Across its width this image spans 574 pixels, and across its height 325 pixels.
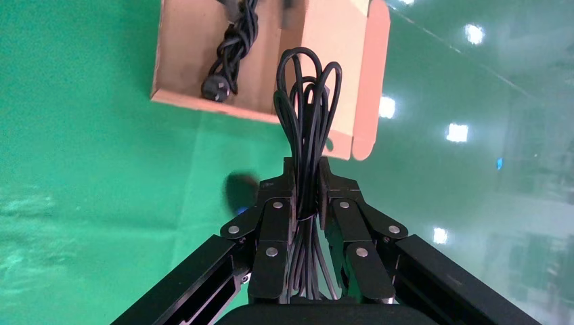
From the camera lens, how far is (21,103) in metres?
0.307

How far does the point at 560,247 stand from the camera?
1.152 metres

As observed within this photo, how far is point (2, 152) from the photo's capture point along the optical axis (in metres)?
0.302

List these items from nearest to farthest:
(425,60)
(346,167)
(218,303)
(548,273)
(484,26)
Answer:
(218,303), (346,167), (425,60), (484,26), (548,273)

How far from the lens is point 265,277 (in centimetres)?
7.9

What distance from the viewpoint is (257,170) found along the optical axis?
45.1cm

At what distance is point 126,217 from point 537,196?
4.066ft

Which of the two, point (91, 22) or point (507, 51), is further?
point (507, 51)

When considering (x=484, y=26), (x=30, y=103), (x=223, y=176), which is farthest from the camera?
(x=484, y=26)

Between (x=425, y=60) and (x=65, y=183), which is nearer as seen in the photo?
(x=65, y=183)

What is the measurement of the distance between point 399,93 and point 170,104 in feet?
1.471

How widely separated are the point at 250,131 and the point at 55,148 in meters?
0.236

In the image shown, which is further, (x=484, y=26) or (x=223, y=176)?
(x=484, y=26)

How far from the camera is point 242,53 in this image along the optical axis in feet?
1.349

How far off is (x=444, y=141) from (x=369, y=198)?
27.3 centimetres

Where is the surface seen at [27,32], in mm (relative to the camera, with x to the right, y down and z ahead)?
(-273, -139, 306)

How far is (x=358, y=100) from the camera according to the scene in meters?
0.547

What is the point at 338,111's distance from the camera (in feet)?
1.708

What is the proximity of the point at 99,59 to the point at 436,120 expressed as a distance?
2.156ft

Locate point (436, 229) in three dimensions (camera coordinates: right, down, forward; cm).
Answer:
(35.5, 15.3, 70.8)

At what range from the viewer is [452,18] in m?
0.688

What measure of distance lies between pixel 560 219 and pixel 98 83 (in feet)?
5.022

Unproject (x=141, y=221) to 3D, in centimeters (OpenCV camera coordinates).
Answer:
(-18.7, 7.0, 37.4)
